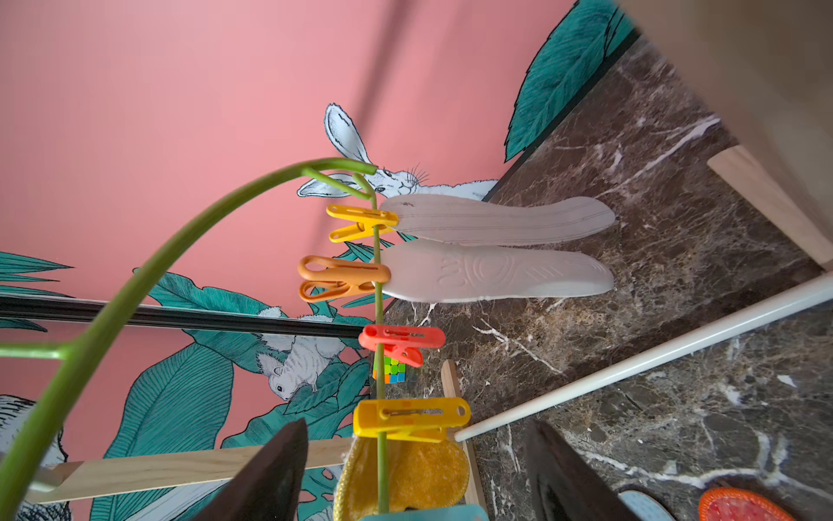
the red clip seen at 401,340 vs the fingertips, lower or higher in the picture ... higher
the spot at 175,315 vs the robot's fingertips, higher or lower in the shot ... higher
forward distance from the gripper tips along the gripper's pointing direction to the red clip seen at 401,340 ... 0.06 m
